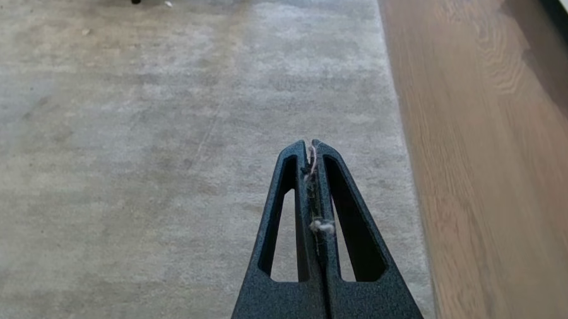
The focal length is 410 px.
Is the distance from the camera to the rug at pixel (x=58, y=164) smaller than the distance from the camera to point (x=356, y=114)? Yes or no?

yes

